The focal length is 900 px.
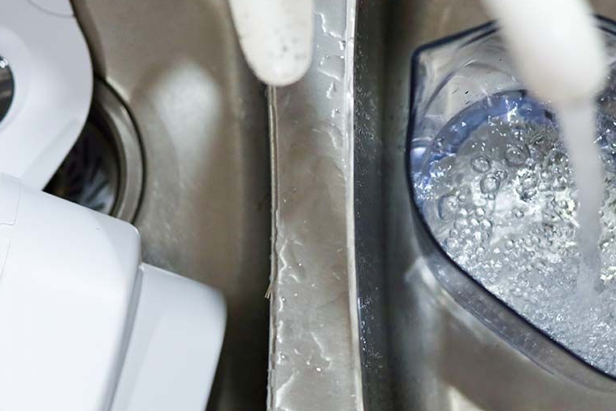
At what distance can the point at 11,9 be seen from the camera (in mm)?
820

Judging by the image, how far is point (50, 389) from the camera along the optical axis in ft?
1.93

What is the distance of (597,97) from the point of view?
2.25ft

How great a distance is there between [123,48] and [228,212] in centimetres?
18

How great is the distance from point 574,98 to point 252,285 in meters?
0.42

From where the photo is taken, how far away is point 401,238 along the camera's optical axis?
2.62 feet

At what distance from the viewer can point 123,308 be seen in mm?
609

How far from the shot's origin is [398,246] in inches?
31.4

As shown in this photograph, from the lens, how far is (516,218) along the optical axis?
699mm

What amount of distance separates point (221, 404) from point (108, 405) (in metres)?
0.17

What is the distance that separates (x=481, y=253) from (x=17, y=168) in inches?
15.9

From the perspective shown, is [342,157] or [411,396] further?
[411,396]

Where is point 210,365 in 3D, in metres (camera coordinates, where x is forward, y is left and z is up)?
(0.70, 0.07, -0.12)

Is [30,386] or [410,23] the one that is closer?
[30,386]

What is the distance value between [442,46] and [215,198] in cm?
26

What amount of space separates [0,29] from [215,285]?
299 millimetres

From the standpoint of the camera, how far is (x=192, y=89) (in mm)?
823

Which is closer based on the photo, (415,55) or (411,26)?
(415,55)

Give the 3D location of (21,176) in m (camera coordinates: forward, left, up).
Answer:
(0.79, 0.25, 0.03)

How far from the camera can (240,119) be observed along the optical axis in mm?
816

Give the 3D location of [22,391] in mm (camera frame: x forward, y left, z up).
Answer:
(584, 183, -119)
